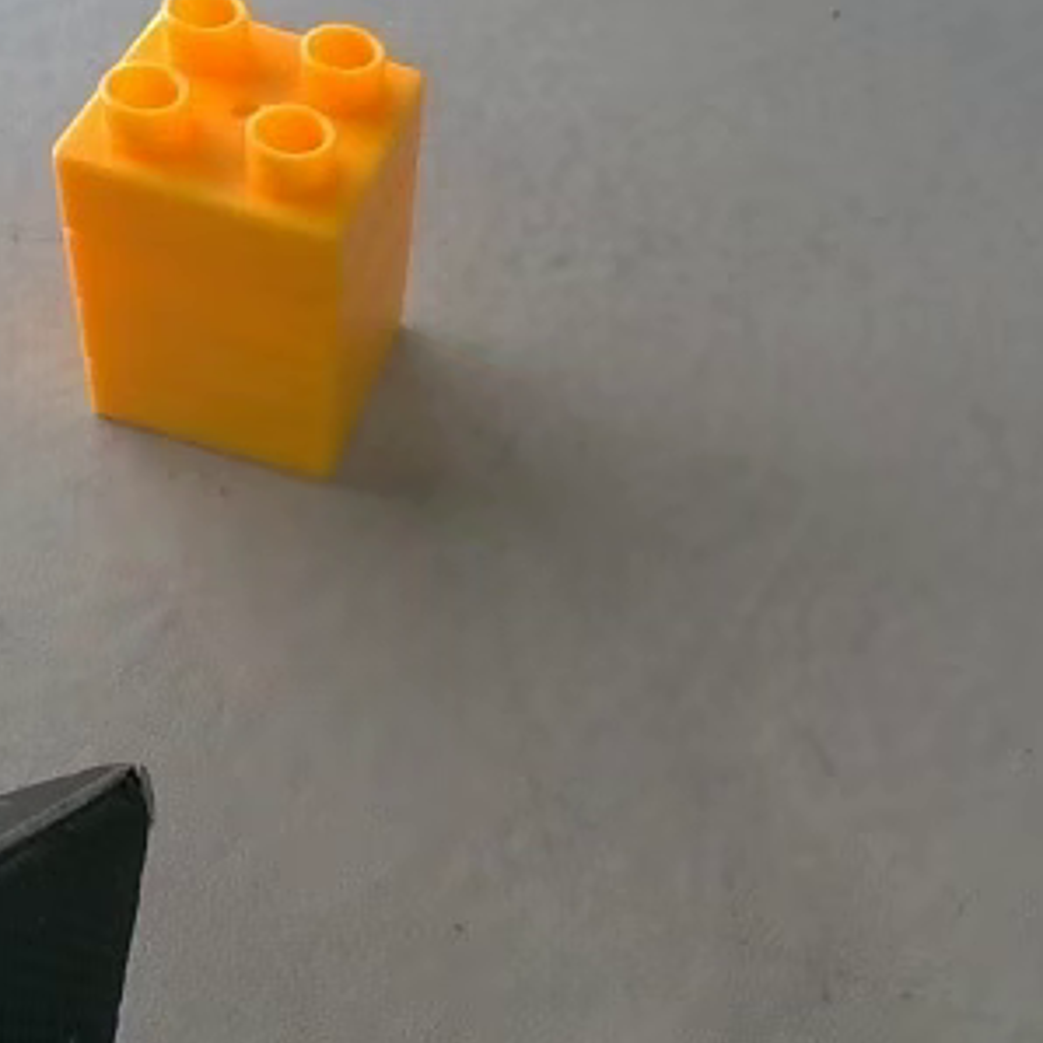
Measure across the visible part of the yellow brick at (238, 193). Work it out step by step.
Physical size ≈ 4.6 cm
Edges: (170, 431), (286, 31)
Size in the image = √((286 − 170)² + (431 − 31)²) = 416 px
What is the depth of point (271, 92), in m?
0.14
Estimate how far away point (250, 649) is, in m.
0.15
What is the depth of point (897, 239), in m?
0.20
